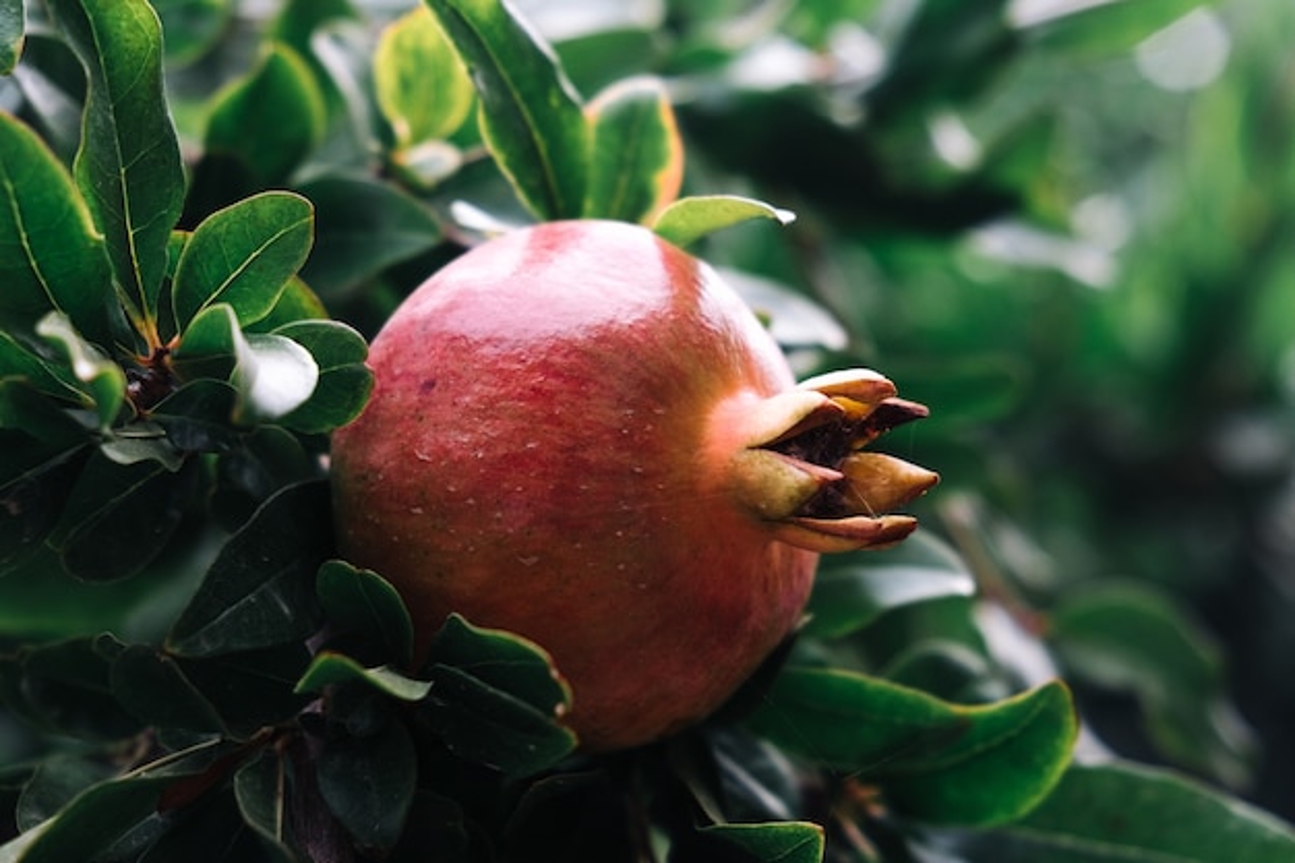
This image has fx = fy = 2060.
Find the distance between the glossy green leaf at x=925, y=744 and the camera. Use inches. 14.8 in
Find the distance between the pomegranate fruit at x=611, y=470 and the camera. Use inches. 12.0 in
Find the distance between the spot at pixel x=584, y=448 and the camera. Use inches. 12.1 in
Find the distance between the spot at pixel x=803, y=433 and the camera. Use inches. 12.4 in
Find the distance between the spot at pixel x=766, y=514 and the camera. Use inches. 12.2 in
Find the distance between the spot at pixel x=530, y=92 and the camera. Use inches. 14.5 in
